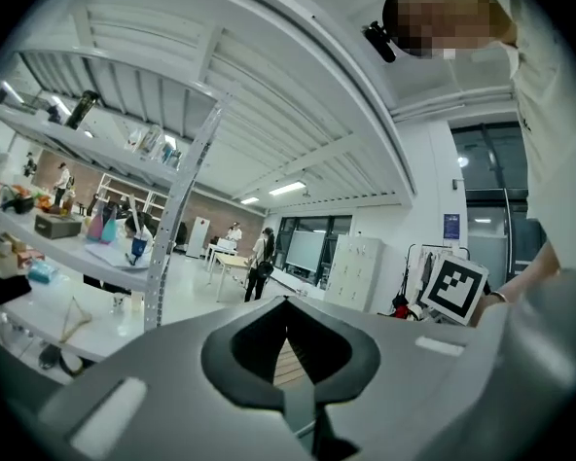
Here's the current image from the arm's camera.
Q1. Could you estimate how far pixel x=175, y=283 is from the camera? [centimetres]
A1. 240 centimetres

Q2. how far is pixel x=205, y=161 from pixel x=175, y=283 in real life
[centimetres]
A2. 292 centimetres

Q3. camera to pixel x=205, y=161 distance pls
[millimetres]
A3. 3240 millimetres

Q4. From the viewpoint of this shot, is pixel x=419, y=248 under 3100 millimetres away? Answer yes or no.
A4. yes

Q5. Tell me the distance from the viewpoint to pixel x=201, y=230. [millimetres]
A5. 4892 millimetres

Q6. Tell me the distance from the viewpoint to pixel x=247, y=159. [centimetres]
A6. 291 centimetres

